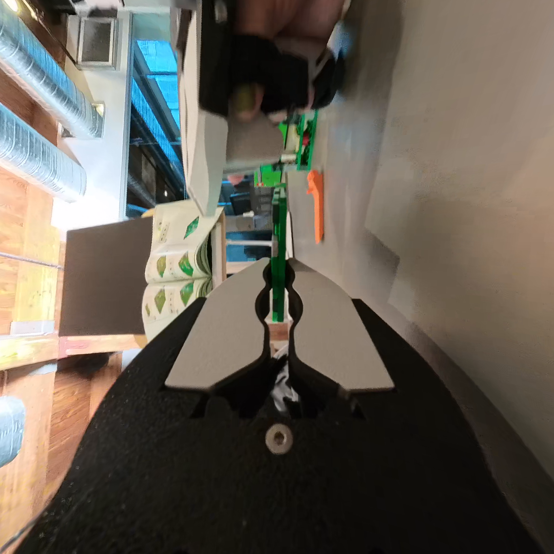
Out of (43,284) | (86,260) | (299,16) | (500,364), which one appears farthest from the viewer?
(43,284)

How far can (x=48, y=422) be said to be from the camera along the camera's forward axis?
2.414m

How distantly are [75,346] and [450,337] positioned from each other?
3.316 meters

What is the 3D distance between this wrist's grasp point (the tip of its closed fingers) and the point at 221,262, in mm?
385

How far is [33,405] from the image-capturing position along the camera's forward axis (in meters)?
2.347

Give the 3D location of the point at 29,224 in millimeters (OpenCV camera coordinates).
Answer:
(-2798, -598, 2625)

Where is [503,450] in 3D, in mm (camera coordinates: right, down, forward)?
(62, 48, 64)

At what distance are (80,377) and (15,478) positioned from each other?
1.222 m

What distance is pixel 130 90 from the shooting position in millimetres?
2997

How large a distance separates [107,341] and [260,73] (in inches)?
122.43

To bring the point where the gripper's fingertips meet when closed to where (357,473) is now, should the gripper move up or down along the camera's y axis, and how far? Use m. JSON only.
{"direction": "down", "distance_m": 0.047}

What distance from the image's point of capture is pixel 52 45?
281.6cm

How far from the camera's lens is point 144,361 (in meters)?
0.070

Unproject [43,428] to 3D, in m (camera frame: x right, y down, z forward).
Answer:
(-2.373, 1.533, 2.358)

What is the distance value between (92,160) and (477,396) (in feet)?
12.498

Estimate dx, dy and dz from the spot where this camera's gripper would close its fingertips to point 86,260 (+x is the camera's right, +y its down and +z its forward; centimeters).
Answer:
(-49.6, -3.3, 46.1)

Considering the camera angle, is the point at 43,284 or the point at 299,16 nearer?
the point at 299,16

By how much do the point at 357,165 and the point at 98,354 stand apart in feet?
14.629

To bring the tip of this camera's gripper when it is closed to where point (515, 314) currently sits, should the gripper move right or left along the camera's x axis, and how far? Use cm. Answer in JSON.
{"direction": "right", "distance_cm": 6.1}

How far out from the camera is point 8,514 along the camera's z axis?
2181 mm

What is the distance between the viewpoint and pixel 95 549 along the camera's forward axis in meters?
0.036

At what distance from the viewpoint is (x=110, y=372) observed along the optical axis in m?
3.590

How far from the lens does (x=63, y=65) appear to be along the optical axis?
2876 millimetres

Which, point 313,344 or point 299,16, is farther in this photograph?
point 299,16

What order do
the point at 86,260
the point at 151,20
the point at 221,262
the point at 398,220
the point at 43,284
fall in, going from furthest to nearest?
the point at 151,20
the point at 43,284
the point at 86,260
the point at 221,262
the point at 398,220

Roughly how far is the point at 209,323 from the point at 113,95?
4.182 metres

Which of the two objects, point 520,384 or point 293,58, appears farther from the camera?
point 293,58
